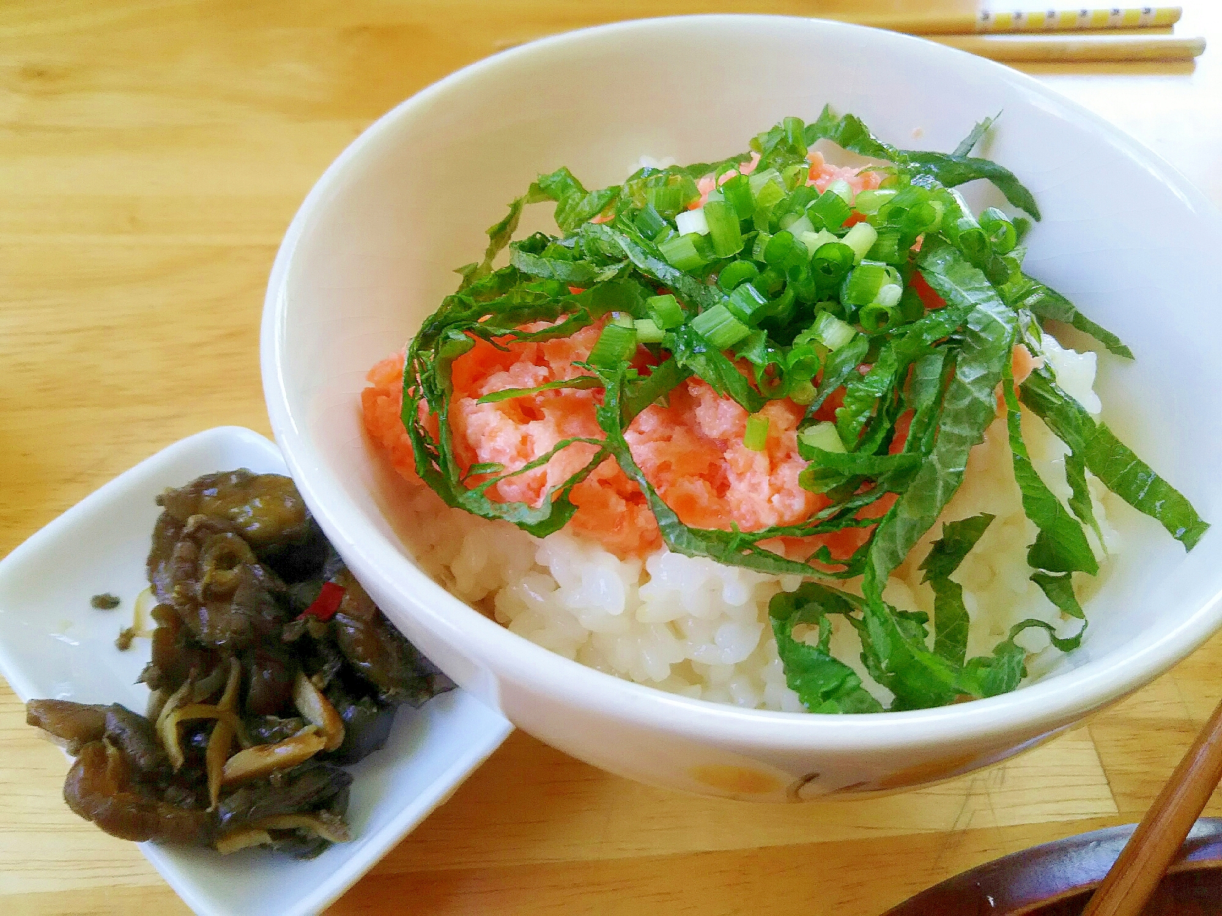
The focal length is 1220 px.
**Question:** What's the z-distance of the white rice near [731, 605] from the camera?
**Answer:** 6.2 inches.

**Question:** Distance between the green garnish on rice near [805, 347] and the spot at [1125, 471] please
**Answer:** Around 1.8 inches.

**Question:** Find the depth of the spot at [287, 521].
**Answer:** Approximately 7.7 inches.

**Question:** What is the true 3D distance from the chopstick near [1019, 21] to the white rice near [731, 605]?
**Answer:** They're about 7.4 inches apart.

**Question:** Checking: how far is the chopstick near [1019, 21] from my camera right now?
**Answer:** About 11.1 inches.

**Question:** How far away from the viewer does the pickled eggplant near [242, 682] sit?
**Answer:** Depth: 7.3 inches.

